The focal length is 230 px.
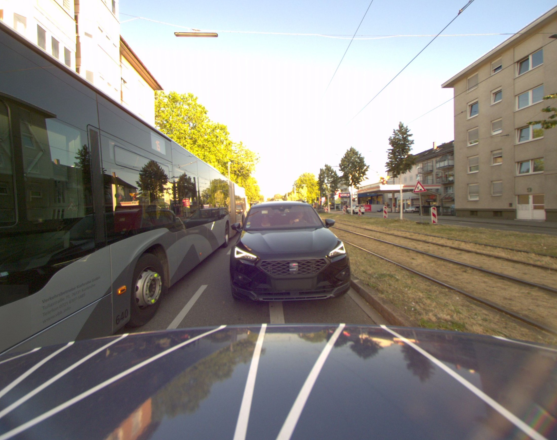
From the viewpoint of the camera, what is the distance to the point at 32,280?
160 cm

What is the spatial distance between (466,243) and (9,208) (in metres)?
12.5

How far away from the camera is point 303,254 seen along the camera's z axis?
3287 millimetres

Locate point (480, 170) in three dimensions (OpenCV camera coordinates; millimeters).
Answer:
(18986, -4727, 22945)

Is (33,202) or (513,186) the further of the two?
(513,186)

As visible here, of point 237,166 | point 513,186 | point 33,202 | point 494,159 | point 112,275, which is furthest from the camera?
point 237,166

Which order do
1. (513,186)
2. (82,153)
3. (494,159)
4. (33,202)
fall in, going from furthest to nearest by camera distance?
1. (494,159)
2. (513,186)
3. (82,153)
4. (33,202)

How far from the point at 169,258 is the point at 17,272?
218cm

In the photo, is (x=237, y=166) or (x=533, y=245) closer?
(x=533, y=245)

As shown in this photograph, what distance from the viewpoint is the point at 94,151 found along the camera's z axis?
209 centimetres

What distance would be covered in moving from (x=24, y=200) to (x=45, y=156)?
0.40m

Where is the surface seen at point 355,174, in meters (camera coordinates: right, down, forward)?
(8.47, -5.08, 26.18)

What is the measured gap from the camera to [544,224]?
17291mm

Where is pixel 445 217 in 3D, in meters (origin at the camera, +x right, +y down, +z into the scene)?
(17.63, -0.28, 25.88)

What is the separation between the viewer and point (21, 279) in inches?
65.1

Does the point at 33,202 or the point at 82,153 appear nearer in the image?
the point at 33,202

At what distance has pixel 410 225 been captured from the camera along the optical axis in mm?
16395

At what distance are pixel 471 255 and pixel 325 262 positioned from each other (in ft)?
22.5

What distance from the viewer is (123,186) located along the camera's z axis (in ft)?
8.30

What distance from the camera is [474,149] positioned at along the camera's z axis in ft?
76.7

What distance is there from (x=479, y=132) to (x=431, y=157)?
1213 inches

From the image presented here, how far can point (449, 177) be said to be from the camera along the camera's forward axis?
46777 millimetres

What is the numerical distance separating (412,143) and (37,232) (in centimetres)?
1996
